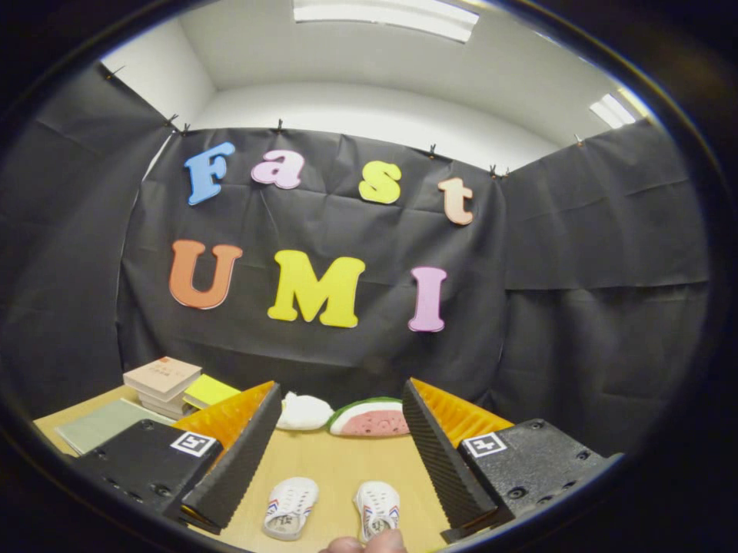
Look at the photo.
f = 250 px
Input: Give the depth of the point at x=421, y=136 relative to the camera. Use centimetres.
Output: Looks like 109 centimetres.
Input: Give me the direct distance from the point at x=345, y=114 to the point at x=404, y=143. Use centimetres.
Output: That's roughly 37 centimetres.
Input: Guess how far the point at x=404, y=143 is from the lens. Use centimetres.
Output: Depth: 106 centimetres.
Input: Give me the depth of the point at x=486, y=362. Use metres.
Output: Roughly 0.94 metres from the viewpoint.
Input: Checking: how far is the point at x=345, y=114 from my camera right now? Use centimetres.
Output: Approximately 104 centimetres.
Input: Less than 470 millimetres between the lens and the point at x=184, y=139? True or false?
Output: False.
